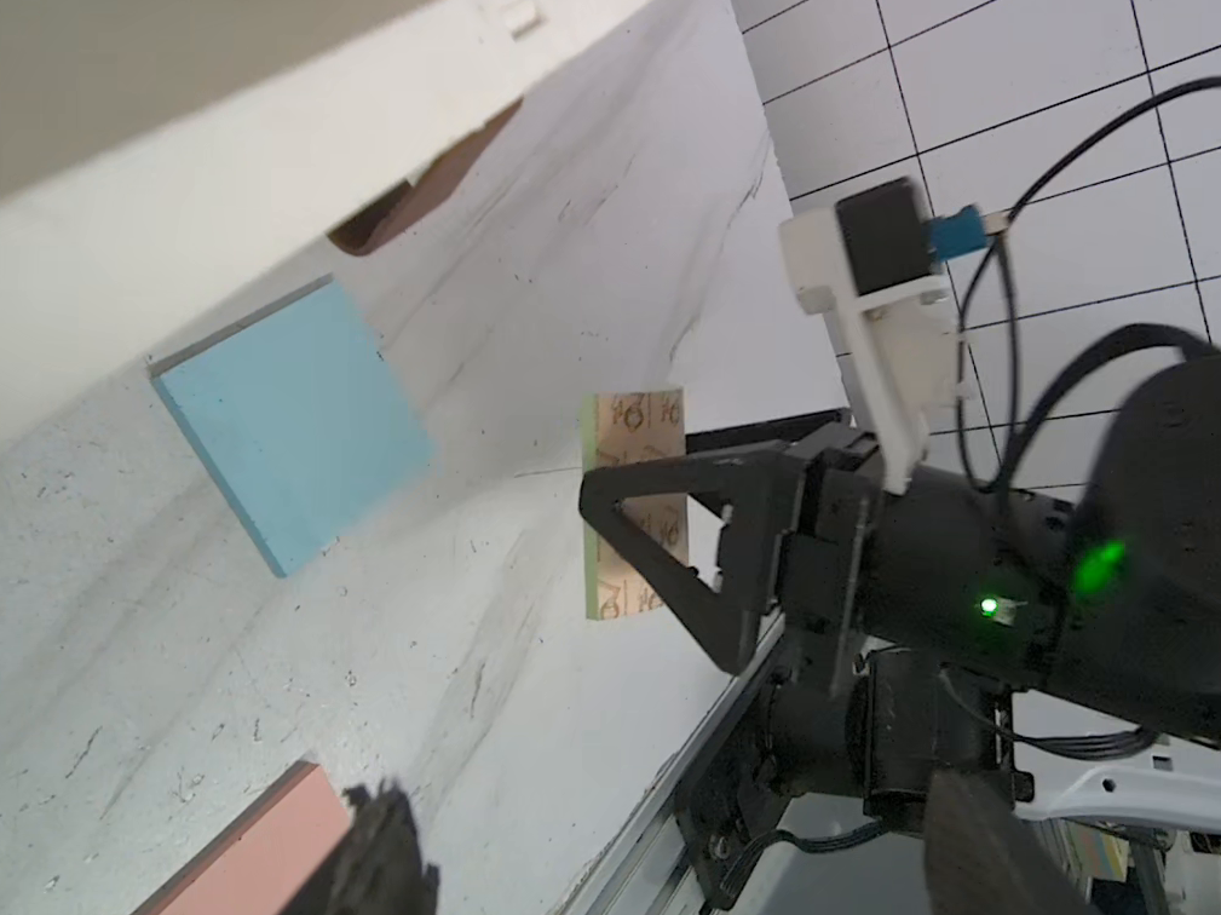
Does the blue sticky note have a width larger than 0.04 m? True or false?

true

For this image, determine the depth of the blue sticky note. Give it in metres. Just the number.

0.300

